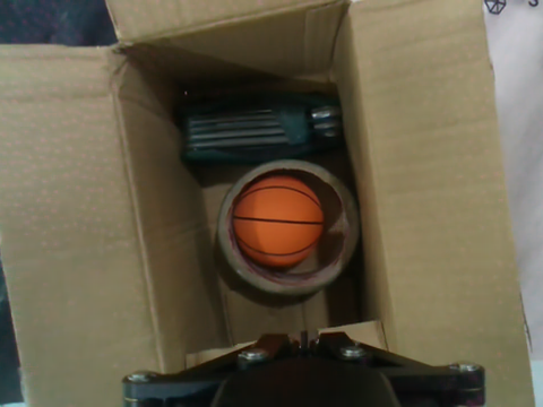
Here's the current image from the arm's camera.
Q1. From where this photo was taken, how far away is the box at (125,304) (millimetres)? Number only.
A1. 228

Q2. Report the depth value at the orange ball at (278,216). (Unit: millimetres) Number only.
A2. 317

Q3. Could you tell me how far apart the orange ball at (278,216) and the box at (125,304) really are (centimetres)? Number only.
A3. 11.4

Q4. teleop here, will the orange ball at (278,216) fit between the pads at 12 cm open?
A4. Yep.

